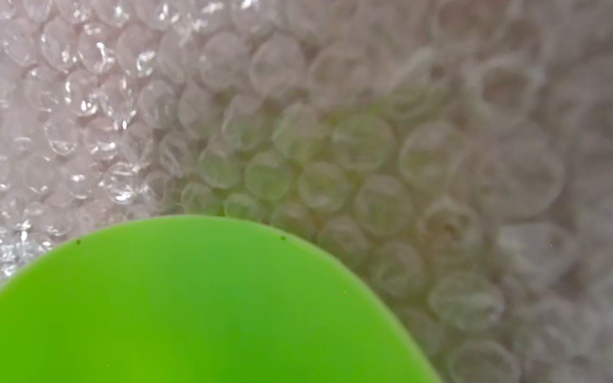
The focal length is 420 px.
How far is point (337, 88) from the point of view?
77mm

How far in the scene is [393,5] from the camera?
0.072m

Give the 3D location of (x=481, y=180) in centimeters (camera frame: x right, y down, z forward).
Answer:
(2.6, -0.1, 7.7)

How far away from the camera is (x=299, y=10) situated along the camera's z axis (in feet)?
0.244

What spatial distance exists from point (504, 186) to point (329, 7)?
0.038m

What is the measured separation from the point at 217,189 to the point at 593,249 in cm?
6.2

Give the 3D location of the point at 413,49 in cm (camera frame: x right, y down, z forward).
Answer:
(1.5, -2.0, 7.3)

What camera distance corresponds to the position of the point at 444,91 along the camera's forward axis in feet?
0.243

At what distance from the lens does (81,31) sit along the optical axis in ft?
0.276

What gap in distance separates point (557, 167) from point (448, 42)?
0.077ft

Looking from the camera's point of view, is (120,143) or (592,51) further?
(120,143)

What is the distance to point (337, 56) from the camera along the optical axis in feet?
0.248

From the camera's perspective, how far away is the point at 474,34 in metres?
0.071

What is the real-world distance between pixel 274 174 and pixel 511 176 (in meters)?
0.038

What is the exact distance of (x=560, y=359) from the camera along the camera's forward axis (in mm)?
82

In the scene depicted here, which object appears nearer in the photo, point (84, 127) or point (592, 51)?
point (592, 51)

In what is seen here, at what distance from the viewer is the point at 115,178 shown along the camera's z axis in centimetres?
9.4

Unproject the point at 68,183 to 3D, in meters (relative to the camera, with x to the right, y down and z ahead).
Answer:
(-0.062, -0.003, 0.098)

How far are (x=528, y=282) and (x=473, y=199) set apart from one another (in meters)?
0.016
